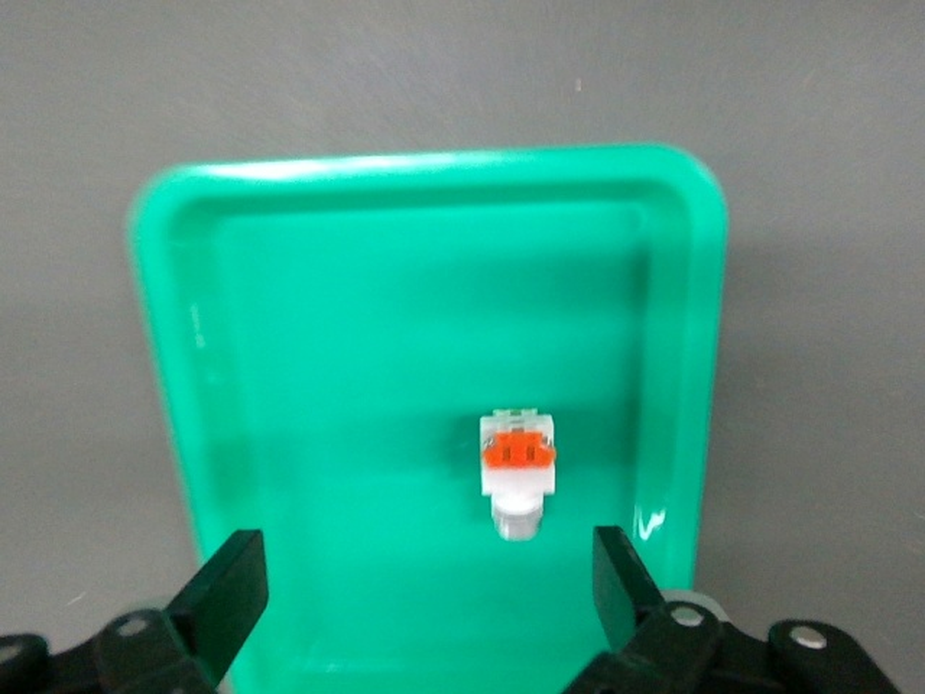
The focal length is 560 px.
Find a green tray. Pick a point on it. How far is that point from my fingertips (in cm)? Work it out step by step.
Where the fingertips would meet: pixel (431, 565), depth ≈ 16.4 cm
Green tray: pixel (435, 289), depth ≈ 28.2 cm
Ahead = object depth − fingertip depth = 28.2 − 16.4 = 11.8 cm
Right of the fingertips ≈ -0.5 cm
Down from the fingertips ≈ -9.4 cm
Distance = √(ahead² + right² + down²) = √(11.8² + (-0.5)² + (-9.4)²) = 15.1 cm
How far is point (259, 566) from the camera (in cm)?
14.7
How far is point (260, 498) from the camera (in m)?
0.319
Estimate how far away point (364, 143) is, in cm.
26.2
